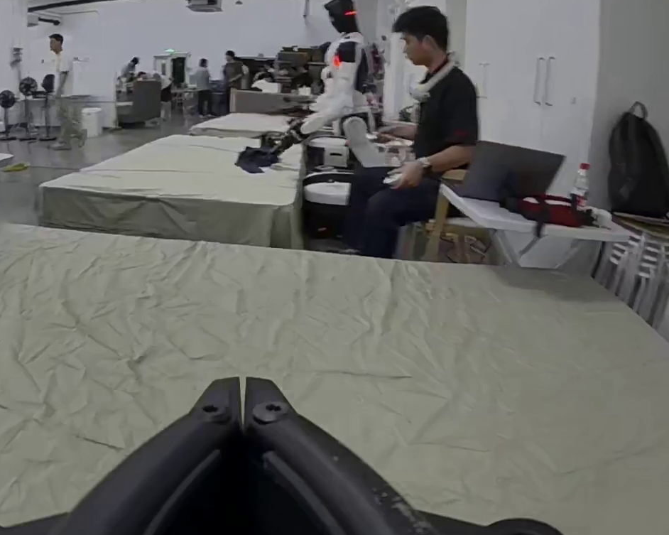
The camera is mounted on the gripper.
Along the optical axis, pixel column 139, row 84 is offset behind pixel column 463, row 251 by 4.3 m.
Comparing pixel column 314, row 123 with pixel column 230, row 4, the object at greater depth is pixel column 230, row 4.
Pixel column 315, row 286 sits 0.9 m from the camera.
Of pixel column 100, row 129 and pixel column 374, row 20, the shallower in depth is pixel column 100, row 129.
Measured in 3D, the distance from pixel column 463, row 251 to pixel column 374, row 20 is 6.7 m.
The estimated distance from pixel column 139, row 84 to pixel column 230, row 4 is 2.3 m.
distance from pixel column 314, row 123 to pixel column 315, row 286 is roughly 1.5 m
